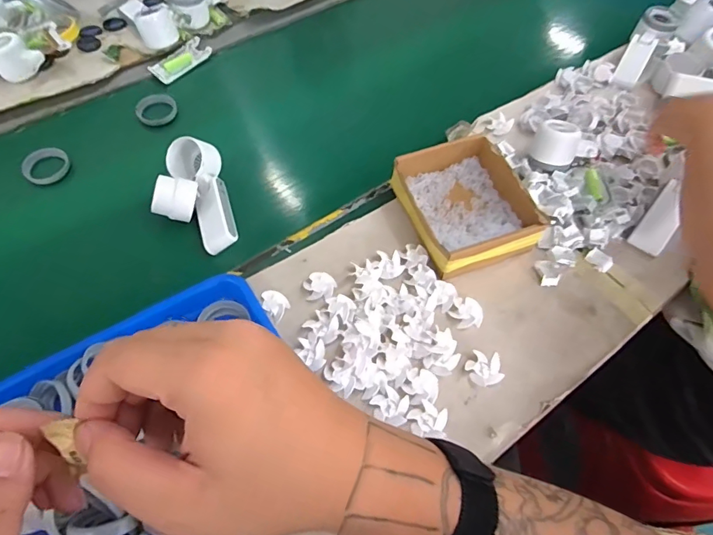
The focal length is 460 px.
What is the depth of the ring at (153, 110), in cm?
73.4
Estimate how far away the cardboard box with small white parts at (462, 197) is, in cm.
60.2
